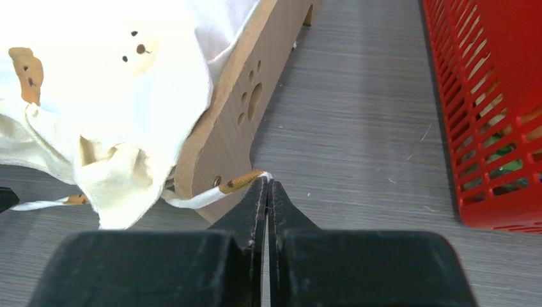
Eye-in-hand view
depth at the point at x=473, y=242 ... 283 mm
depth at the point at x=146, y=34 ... 156 mm
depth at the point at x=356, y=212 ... 297 mm
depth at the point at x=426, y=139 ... 331 mm
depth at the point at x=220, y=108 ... 179 mm
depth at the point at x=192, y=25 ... 168 mm
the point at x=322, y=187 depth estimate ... 310 mm
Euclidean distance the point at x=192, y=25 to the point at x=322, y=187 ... 211 mm
